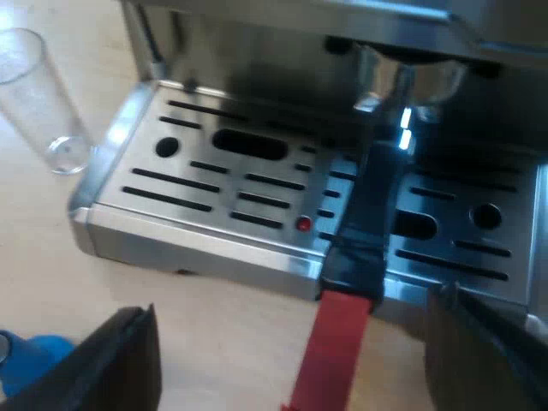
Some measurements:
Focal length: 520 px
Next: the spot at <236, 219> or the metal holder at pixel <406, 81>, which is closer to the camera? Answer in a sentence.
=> Of the metal holder at pixel <406, 81> and the spot at <236, 219>, the one nearer the lens is the metal holder at pixel <406, 81>.
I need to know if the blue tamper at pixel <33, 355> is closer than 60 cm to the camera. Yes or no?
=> Yes.
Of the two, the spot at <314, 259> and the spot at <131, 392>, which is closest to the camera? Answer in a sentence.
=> Out of the spot at <314, 259> and the spot at <131, 392>, closest to the camera is the spot at <131, 392>.
